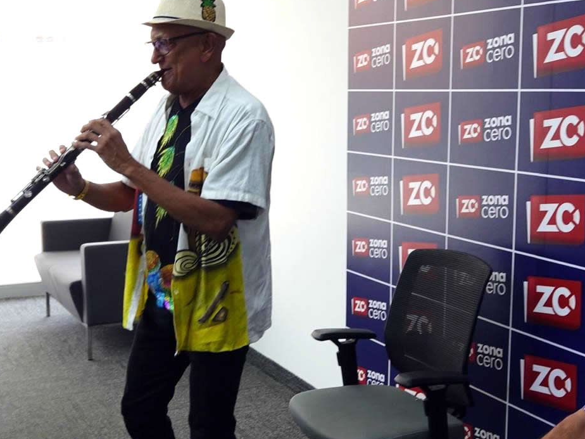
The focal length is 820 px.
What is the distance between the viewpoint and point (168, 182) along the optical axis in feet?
7.28

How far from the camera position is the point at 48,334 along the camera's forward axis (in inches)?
205

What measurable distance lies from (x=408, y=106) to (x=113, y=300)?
92.9 inches

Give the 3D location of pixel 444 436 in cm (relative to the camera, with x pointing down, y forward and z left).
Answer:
(64, 243, -45)

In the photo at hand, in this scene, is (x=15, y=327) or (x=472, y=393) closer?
(x=472, y=393)

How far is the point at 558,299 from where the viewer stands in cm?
253

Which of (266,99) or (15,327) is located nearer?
(266,99)

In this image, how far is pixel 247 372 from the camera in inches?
178

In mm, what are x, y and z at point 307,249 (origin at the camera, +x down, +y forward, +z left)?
(149, 4029, -73)

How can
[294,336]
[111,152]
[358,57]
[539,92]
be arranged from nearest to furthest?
[111,152], [539,92], [358,57], [294,336]

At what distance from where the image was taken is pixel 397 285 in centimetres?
297

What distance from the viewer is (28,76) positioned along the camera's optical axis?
6.00 m

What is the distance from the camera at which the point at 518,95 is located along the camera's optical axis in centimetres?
264

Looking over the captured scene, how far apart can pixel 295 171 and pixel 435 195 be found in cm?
119

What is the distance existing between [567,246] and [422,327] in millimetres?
564

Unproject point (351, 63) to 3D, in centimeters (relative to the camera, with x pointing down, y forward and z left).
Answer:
(-67, 354, -25)

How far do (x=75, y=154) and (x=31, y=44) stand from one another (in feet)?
13.4

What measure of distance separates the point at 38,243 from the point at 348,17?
11.7 feet

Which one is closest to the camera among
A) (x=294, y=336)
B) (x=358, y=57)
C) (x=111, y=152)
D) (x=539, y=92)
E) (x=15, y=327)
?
(x=111, y=152)

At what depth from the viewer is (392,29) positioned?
325cm

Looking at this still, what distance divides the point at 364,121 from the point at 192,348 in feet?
5.04

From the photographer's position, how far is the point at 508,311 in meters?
2.74

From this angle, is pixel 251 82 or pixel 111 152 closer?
pixel 111 152
